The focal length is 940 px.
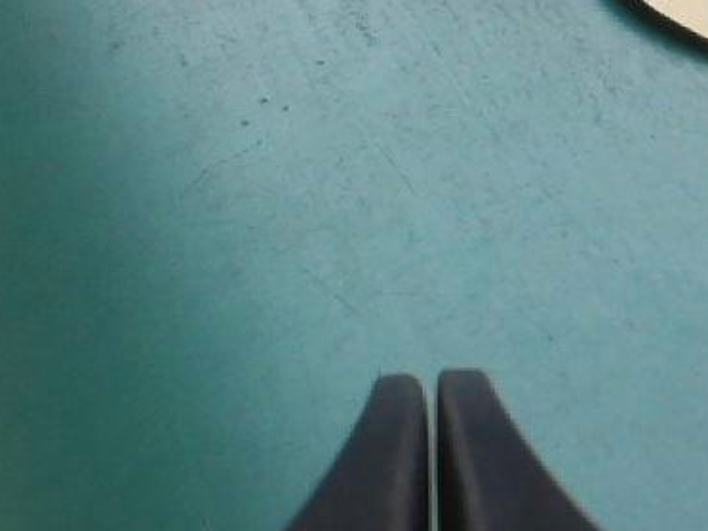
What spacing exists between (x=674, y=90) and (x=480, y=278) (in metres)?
0.115

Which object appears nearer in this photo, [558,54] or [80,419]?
[80,419]

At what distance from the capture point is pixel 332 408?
0.294m

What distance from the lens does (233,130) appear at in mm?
371

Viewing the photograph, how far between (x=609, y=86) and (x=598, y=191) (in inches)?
2.12

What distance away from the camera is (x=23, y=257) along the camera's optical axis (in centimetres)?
34.7

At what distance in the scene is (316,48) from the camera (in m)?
0.394

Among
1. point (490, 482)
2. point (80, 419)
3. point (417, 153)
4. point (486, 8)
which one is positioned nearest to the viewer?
point (490, 482)

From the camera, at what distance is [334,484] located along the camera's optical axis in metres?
0.091

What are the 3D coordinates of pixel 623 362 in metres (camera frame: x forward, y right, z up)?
(0.288, 0.083, -0.030)

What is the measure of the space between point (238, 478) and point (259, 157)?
128mm

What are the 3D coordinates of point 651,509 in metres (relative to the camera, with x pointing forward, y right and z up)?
(0.262, 0.082, -0.067)

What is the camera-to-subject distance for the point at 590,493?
26.7cm

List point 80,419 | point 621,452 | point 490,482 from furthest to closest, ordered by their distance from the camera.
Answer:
point 80,419, point 621,452, point 490,482

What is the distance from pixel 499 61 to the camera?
1.228 feet

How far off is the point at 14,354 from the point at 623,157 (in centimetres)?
22.1

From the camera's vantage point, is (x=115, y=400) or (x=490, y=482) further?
(x=115, y=400)

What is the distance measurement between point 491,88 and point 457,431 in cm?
28.3

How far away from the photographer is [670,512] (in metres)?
0.261

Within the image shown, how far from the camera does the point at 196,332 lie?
0.318m

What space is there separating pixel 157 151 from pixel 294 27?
0.084 metres

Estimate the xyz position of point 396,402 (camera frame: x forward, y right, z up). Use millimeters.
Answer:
(108, 5, -15)
